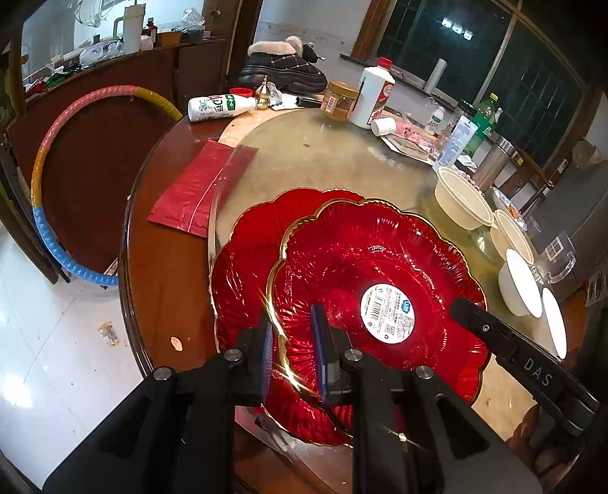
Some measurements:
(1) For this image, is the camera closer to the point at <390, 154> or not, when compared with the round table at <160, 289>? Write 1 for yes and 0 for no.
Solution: 0
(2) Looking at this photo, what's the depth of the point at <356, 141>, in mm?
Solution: Roughly 471 mm
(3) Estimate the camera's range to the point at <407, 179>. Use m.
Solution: Roughly 0.429 m
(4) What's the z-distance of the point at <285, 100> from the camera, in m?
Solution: Roughly 0.521 m
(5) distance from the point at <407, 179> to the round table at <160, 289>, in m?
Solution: Roughly 0.469 m
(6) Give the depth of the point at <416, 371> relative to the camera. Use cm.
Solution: Roughly 6.7 cm
